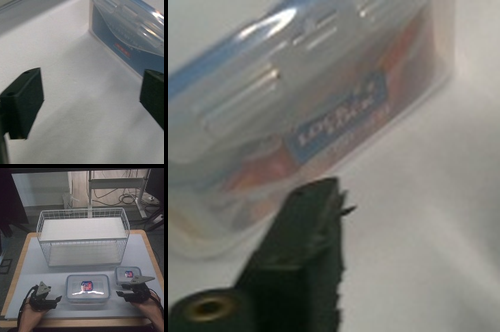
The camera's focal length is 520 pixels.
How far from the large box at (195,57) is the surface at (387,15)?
Roughly 1.9 in.
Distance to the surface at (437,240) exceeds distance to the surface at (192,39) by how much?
Roughly 1.3 in.
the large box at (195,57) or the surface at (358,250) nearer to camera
The large box at (195,57).
